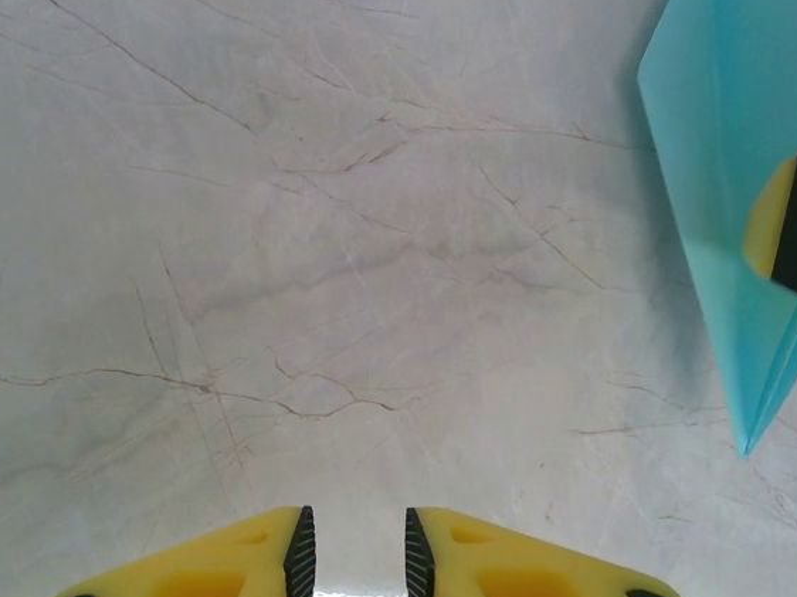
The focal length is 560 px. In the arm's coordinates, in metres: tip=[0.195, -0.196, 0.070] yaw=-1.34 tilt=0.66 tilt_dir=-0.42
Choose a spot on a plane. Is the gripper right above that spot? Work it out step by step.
Plane: at (718, 168)
Going straight down, the gripper lands at: (265, 473)
Gap right in the image ≈ 0.168 m
Gap up in the image ≈ 0.098 m
Image right, in the arm's axes = (cos(yaw), sin(yaw)) = (cos(-1.34), sin(-1.34)) = (0.229, -0.973)
Image up, in the arm's axes = (-sin(yaw), cos(yaw)) = (0.973, 0.229)
Move = gap right × image right + gap up × image up = 0.168 × (0.229, -0.973) + 0.098 × (0.973, 0.229) = (0.134, -0.141) m
Goal = tip + move = (0.195, -0.196) + (0.134, -0.141) = (0.329, -0.337) m
Length of the move = √(0.134² + (-0.141)²) = 0.195 m
Lined up (within 0.02 m)? 0.195 ≥ 0.02, so no
